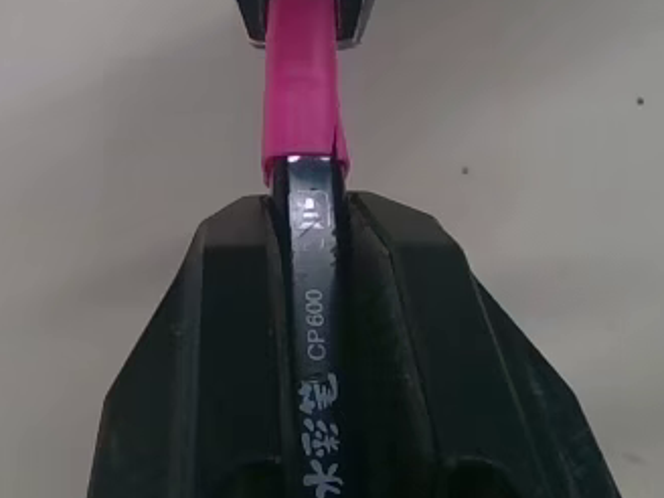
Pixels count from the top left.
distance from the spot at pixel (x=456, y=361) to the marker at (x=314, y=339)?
I'd say 1.9 cm.
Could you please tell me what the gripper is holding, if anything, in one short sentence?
The gripper is holding a dark marker with a pink cap.
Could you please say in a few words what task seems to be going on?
Capping or uncapping a marker
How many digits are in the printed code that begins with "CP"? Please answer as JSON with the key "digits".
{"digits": 3}
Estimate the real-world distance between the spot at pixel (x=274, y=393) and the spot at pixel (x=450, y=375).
It's about 1.4 cm.
